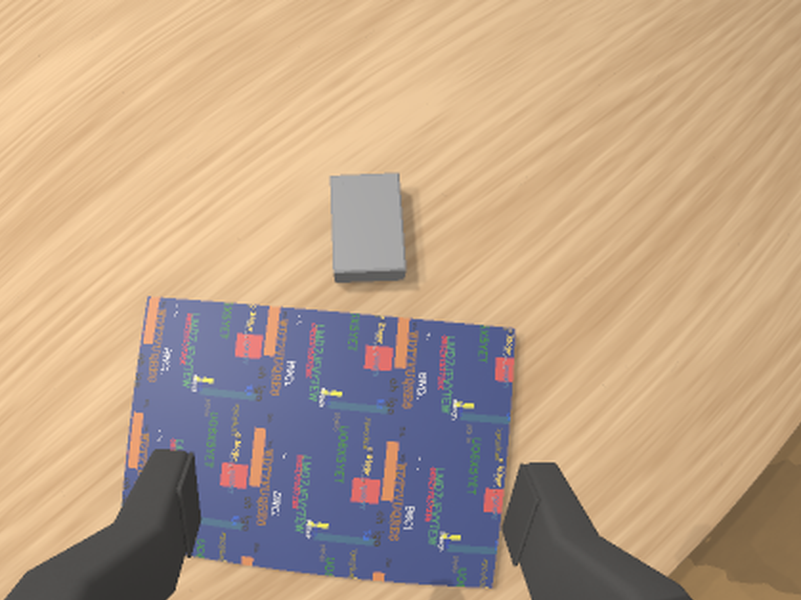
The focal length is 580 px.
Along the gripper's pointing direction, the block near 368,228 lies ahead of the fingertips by 249 millimetres.
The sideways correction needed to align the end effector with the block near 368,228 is 15 millimetres to the right.
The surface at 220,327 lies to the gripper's left.
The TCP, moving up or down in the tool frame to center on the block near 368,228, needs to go 6 millimetres up.
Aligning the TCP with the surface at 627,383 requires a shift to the right.
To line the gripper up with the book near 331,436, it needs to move 7 millimetres to the left.
